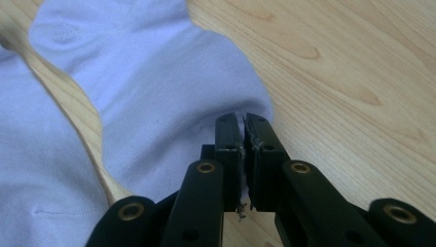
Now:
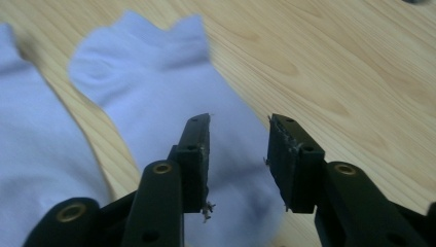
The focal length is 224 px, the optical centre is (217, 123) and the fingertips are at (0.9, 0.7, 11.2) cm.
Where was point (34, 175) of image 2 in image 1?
[21, 183]
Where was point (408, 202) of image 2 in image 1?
out of view
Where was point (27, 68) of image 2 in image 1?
[12, 59]
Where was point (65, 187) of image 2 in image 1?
[56, 196]
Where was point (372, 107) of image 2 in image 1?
[409, 95]
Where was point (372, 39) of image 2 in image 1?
[409, 15]
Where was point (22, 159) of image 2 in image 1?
[8, 164]
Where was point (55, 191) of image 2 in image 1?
[46, 201]
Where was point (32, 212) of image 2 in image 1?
[23, 224]
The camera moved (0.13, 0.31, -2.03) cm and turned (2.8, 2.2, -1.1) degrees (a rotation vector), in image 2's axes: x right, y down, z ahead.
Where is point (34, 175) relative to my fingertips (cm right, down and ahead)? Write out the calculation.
Match in image 1: (21, 183)
Lens distortion: small
Without the rotation = (21, 183) rotated by (-2.8, -2.2, 1.1) degrees = (1, 193)
Disparity in x = 1 - 34 = -33 px
Pixels from centre = 1 - 217 = -216 px
Depth = (focal length · move right - pixels from centre · move ahead) / disparity = (224 · 0.13 - (-216) · (-2.03)) / (-33) = (29.12 - 438.48) / (-33) = -409.36 / (-33) = 12.4 cm
Right of the camera = (x - centre x) · depth / focal length = (34 - 217) · 12.4 / 224 = -10.1 cm
Down from the camera = (y - centre y) · depth / focal length = (175 - 123) · 12.4 / 224 = 2.9 cm
From the fingertips = (right, down, depth) - fingertips = (-10.1, 2.9, 12.4) - (0.9, 0.7, 11.2) = (-11.0, 2.2, 1.2) cm
Would closing now pinch that exact spot? no
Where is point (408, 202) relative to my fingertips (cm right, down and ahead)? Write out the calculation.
Match in image 1: out of view, so can't triangulate
Depth ≈ 15.8 cm
Right of the camera = (x - centre x) · depth / focal length = (408 - 217) · 15.8 / 224 = 13.5 cm
Down from the camera = (y - centre y) · depth / focal length = (202 - 123) · 15.8 / 224 = 5.6 cm
From the fingertips = (right, down, depth) - fingertips = (13.5, 5.6, 15.8) - (0.9, 0.7, 11.2) = (12.6, 4.9, 4.6) cm
Would closing now pinch that exact spot? no
